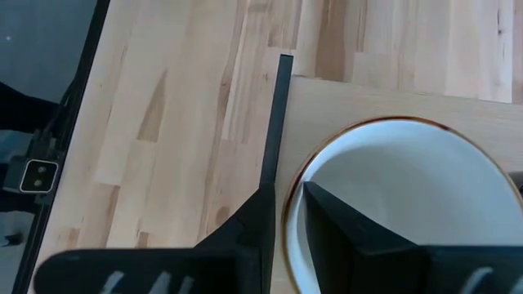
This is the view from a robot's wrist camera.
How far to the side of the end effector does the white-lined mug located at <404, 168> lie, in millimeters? Right 59 mm
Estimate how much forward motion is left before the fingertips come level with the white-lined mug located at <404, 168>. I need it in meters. 0.025 m
